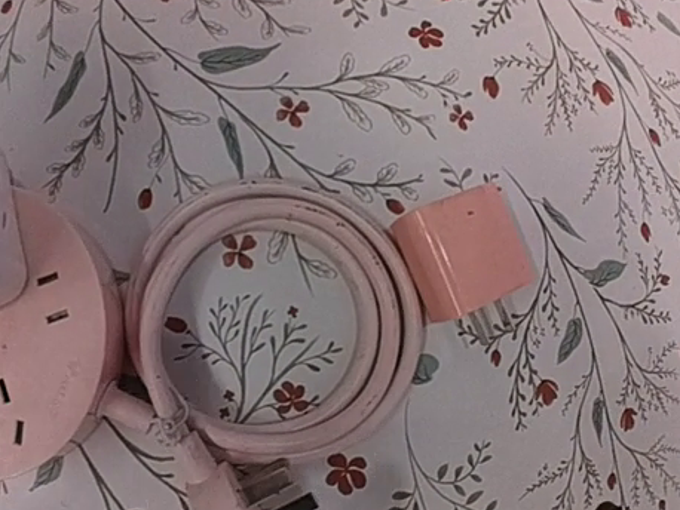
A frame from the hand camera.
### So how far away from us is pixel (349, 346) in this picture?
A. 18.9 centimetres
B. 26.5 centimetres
A

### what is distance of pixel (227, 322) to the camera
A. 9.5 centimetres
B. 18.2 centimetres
B

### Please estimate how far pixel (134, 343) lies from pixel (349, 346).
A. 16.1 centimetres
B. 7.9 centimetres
B

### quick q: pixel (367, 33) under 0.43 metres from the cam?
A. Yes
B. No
A

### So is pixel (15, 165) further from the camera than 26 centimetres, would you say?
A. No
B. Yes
A

